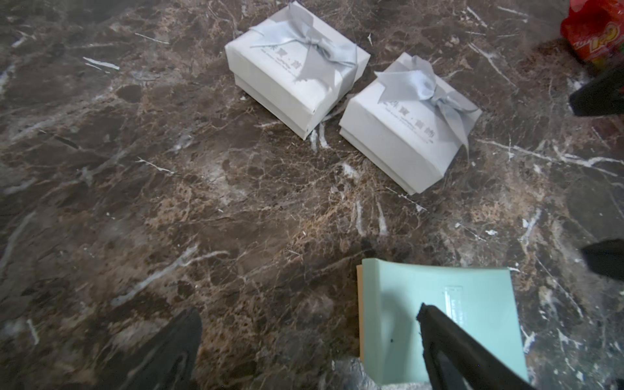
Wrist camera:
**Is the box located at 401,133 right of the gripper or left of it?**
I'm going with right.

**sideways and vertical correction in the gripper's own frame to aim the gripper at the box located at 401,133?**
Move the gripper 5.8cm right and 5.7cm up.

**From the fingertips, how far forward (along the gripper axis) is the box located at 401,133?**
Looks like 7.7cm.

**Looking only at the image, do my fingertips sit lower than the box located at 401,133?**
Yes.

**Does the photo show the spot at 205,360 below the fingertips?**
Yes.

